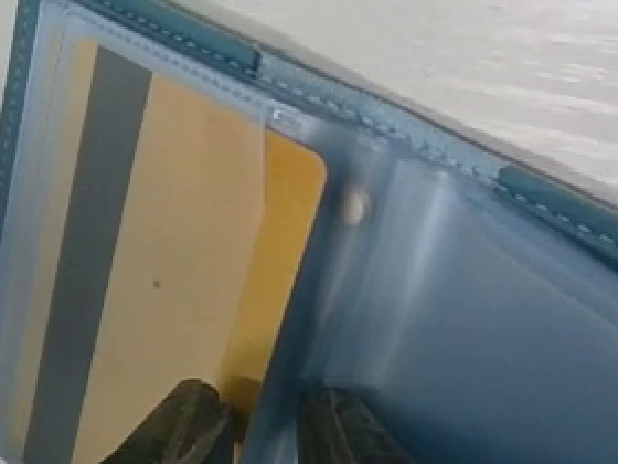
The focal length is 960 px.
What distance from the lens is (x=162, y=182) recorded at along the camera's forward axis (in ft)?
0.520

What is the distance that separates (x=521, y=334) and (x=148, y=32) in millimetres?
82

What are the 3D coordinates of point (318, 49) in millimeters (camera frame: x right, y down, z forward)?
(1, -27, 146)

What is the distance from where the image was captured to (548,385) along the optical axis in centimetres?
12.0

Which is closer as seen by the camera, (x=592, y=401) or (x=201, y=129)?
(x=592, y=401)

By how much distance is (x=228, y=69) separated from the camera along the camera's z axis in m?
0.152

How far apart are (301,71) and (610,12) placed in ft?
0.152

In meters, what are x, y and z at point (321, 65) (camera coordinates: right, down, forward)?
(0.002, -0.025, 0.146)

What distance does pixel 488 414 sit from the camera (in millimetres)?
126

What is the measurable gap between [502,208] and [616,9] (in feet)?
0.091

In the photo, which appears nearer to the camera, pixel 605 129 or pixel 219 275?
pixel 605 129

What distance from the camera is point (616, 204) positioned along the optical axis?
0.399 ft

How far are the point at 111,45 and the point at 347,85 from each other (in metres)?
0.047

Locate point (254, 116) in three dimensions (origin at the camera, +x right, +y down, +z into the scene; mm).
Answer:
(-8, -17, 145)

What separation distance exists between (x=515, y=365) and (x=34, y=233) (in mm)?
102

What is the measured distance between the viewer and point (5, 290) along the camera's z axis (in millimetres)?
192

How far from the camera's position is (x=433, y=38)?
0.440 feet

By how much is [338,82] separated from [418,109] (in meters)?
0.013

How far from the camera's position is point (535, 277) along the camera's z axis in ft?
0.396

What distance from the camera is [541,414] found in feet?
0.396
